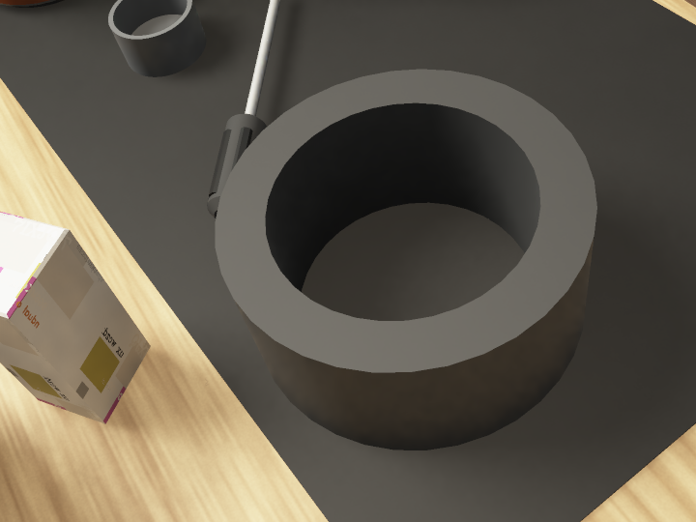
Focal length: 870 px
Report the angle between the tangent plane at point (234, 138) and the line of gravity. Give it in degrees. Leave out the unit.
82

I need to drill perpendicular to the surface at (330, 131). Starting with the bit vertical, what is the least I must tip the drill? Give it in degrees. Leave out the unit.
89

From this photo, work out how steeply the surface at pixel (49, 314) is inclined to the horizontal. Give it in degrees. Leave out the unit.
90

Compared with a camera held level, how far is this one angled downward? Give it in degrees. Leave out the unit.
54

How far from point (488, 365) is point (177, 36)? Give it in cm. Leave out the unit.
20.4

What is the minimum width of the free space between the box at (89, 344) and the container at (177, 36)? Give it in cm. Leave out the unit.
11.9

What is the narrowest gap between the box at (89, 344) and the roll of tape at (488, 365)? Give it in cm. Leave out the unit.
3.6

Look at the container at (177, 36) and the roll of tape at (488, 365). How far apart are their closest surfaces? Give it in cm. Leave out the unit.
9.8

